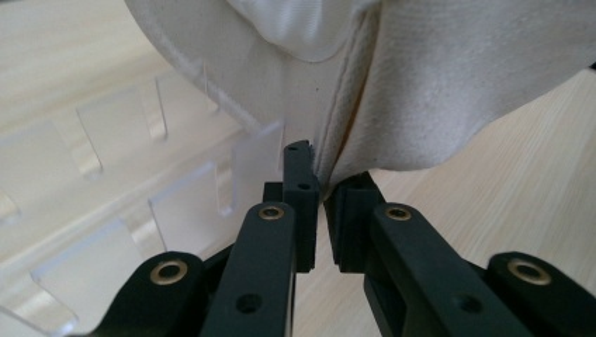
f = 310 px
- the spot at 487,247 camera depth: 7.6 in
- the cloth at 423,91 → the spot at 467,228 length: 6.2 in
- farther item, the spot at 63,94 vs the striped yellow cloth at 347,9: Striped yellow cloth not found
